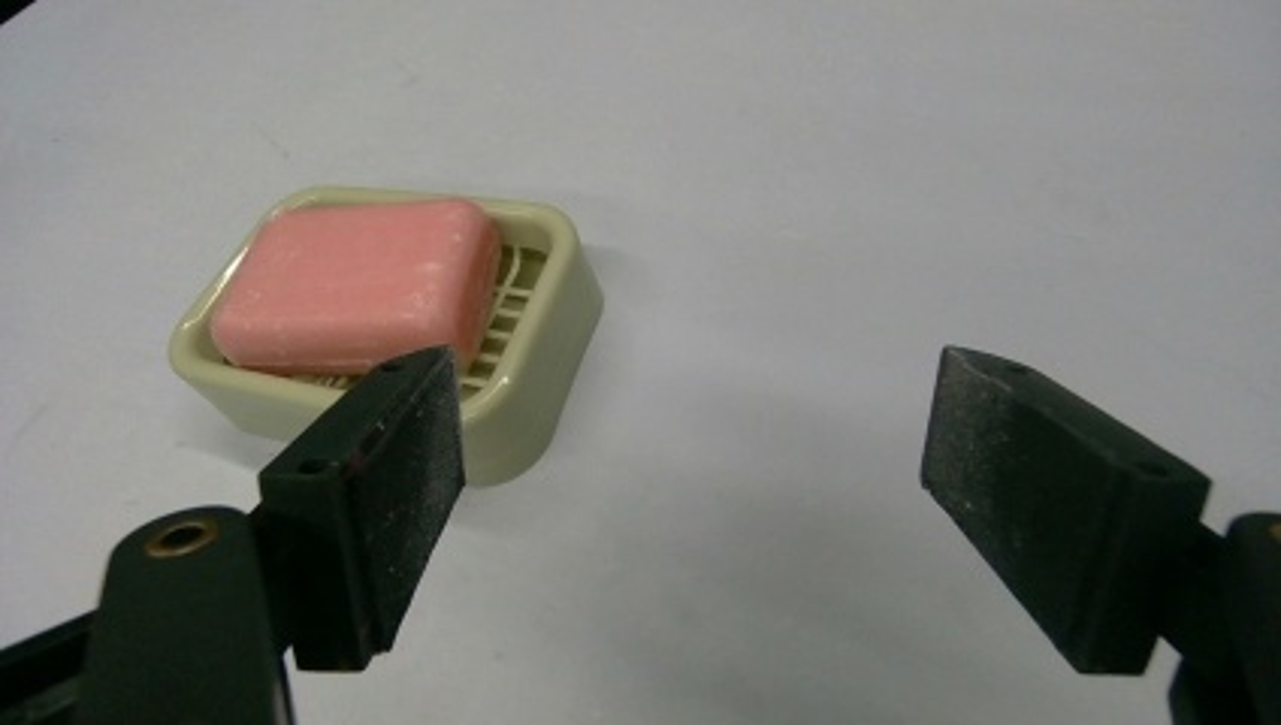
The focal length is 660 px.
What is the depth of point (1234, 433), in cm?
17.0
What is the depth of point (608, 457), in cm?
19.5
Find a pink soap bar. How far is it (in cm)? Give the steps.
Pixel: (361, 279)
Opposite edges: (222, 296), (494, 281)
Size in the image = sqrt((494 - 222)^2 + (296 - 281)^2) = 272 px
True size ≈ 7.8 cm
Distance = focal length * true size / size in the image = 660 * 7.8 / 272 = 18.9 cm
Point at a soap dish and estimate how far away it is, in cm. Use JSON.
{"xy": [518, 379], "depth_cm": 17.8}
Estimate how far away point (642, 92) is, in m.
0.29
